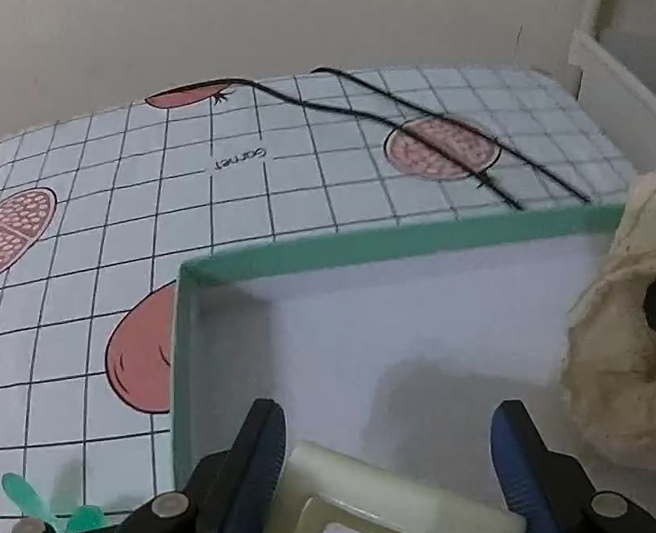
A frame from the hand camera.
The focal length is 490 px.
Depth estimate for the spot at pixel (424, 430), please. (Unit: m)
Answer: 0.159 meters
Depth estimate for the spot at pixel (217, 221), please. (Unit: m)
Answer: 0.237 meters
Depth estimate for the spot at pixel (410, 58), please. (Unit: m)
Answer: 0.409 meters
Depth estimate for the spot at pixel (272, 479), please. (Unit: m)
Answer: 0.097 meters
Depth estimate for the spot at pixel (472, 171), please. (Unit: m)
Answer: 0.254 meters
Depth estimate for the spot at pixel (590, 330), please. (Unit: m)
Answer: 0.141 meters
